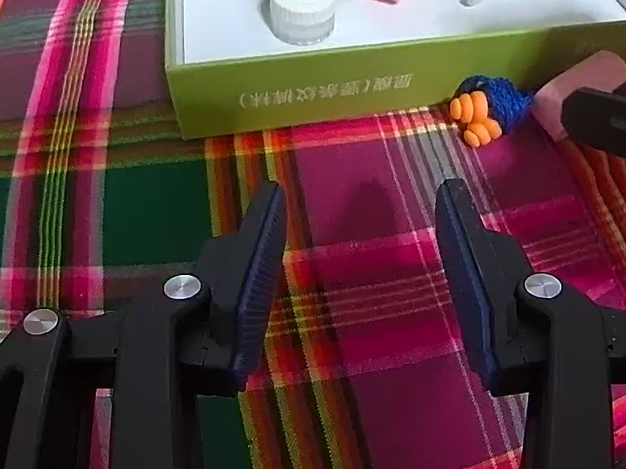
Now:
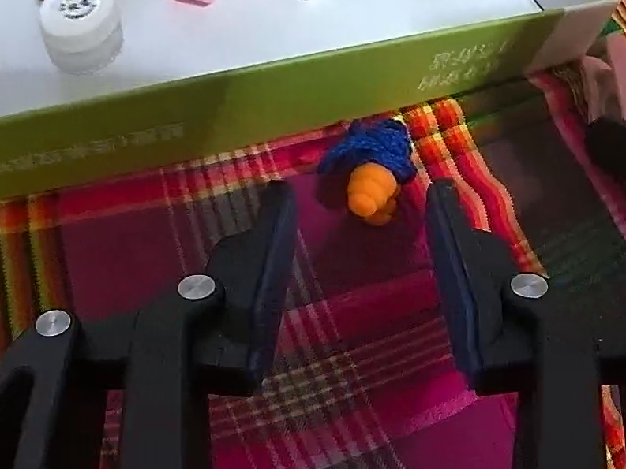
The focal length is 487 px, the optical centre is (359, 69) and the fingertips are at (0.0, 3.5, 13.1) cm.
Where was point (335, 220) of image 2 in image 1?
[509, 155]
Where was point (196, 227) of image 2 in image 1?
[404, 154]
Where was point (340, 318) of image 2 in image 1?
[512, 223]
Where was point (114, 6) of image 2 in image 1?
out of view
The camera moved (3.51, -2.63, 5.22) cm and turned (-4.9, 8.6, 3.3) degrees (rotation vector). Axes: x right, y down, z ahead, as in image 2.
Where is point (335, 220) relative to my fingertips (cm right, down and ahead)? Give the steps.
Match in image 1: (509, 155)
Lens distortion: small
With the camera's turn undone = (509, 155) rotated by (4.9, -8.6, -3.3) degrees = (434, 104)
Shift in y = 104 - 220 = -116 px
Pixels from centre = 104 - 69 = 35 px
Depth = (focal length * move down - pixels from centre * move ahead) / shift = (487 * (-2.63) - 35 * 5.22) / (-116) = (-1280.81 - 182.7) / (-116) = -1463.51 / (-116) = 12.6 cm
Right of the camera = (x - centre x) * depth / focal length = (335 - 359) * 12.6 / 487 = -0.6 cm
Down from the camera = (y - centre y) * depth / focal length = (220 - 69) * 12.6 / 487 = 3.9 cm
Offset = (right, down, depth) - fingertips = (-0.6, 3.9, 12.6) - (0.0, 3.5, 13.1) = (-0.6, 0.4, -0.5) cm
Between the fingers? yes
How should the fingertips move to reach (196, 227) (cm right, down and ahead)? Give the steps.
Match in image 1: (404, 154)
Lens distortion: too large to triangulate
Depth by eye: about 11.9 cm
Right of the camera: about -4.3 cm
Down from the camera: about 4.2 cm
Offset = (right, down, depth) - fingertips = (-4.3, 4.2, 11.9) - (0.0, 3.5, 13.1) = (-4.3, 0.7, -1.2) cm
Between the fingers? maybe
